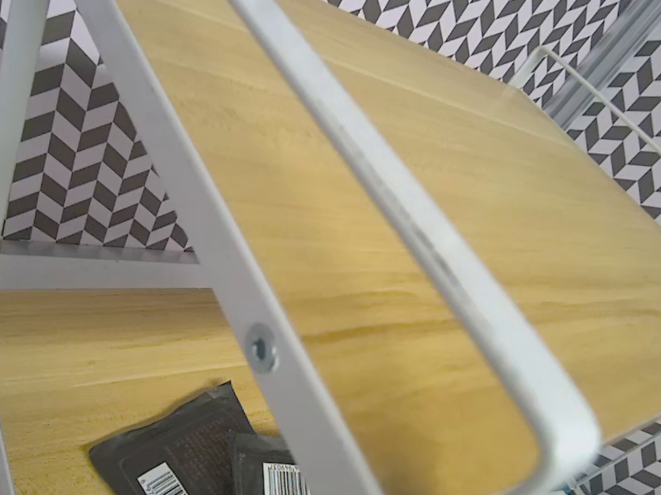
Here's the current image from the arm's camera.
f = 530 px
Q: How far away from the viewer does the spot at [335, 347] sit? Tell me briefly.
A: The spot at [335, 347] has a depth from the camera of 3.5 inches.
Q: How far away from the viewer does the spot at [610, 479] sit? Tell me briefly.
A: The spot at [610, 479] has a depth from the camera of 30.4 inches.
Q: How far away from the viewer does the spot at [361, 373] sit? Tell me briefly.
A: The spot at [361, 373] has a depth from the camera of 3.5 inches.
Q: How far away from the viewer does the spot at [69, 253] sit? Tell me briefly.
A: The spot at [69, 253] has a depth from the camera of 20.2 inches.
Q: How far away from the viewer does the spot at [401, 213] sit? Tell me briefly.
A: The spot at [401, 213] has a depth from the camera of 2.9 inches.
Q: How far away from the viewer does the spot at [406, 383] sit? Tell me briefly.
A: The spot at [406, 383] has a depth from the camera of 3.7 inches.
